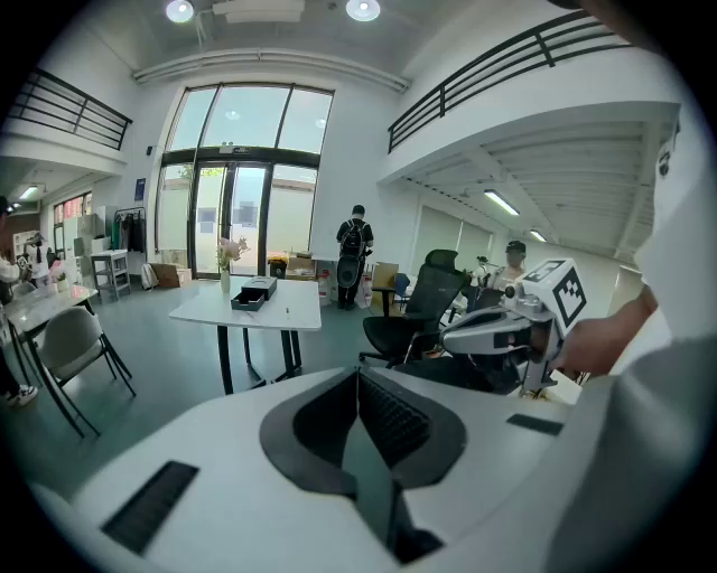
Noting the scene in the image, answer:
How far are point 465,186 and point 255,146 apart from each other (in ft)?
14.130

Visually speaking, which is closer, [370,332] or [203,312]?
[203,312]

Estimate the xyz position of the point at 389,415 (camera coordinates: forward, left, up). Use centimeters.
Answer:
(7.2, -1.5, -6.6)

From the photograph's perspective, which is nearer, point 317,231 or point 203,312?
point 203,312

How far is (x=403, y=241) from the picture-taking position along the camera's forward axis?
3774 millimetres

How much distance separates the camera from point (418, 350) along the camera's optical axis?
1.085 meters

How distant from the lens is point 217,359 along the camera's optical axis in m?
1.192

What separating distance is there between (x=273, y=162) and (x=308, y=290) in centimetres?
325.6

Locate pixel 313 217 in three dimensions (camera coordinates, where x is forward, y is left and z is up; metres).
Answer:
(3.154, 0.898, 1.332)

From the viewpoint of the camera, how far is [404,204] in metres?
3.531

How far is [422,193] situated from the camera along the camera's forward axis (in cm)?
354.3

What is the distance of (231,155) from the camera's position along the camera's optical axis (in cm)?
235.4

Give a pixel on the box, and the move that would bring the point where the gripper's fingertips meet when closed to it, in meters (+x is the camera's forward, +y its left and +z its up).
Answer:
(252, 294), offset (0.700, 0.568, 0.000)

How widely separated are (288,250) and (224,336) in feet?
9.489

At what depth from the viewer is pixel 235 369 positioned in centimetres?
114.7

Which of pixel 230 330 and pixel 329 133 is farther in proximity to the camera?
pixel 329 133

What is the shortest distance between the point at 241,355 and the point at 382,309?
2270 mm

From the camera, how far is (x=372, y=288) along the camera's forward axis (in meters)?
1.511
